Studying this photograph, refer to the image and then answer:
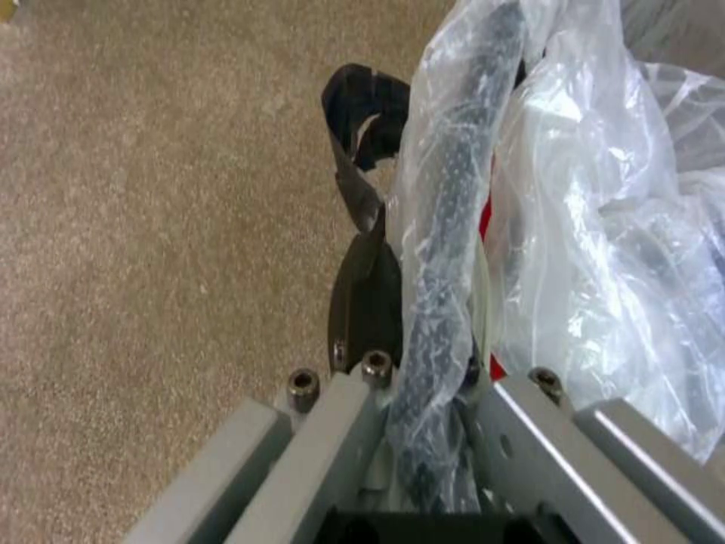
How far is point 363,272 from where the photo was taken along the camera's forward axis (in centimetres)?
11.6

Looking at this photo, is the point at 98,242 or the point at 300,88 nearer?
the point at 98,242

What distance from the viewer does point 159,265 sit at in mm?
347

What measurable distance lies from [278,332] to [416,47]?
0.309 meters

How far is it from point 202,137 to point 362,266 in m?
0.330

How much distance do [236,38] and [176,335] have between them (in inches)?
10.02

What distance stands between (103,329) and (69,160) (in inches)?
5.18

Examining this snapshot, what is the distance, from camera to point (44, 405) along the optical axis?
30.5 cm

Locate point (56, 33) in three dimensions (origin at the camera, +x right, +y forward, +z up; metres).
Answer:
(-0.313, 0.377, 0.184)

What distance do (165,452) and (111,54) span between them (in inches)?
12.17

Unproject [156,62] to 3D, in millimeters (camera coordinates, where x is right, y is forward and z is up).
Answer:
(-217, 391, 168)

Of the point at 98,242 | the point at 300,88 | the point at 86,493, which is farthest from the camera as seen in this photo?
the point at 300,88

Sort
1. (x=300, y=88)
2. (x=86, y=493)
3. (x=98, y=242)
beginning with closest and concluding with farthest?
1. (x=86, y=493)
2. (x=98, y=242)
3. (x=300, y=88)

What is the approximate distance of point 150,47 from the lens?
1.287 feet

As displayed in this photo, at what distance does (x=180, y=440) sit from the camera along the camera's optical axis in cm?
31.8

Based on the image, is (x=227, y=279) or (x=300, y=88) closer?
(x=227, y=279)

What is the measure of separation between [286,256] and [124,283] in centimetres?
14.8

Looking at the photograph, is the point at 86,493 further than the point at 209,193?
No

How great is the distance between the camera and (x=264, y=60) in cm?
41.4

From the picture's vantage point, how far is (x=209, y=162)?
0.379 meters

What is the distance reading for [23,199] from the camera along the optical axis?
0.336 metres

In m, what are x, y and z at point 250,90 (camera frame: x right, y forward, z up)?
(-0.120, 0.404, 0.150)

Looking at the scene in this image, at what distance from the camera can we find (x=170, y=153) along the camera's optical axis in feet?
1.225
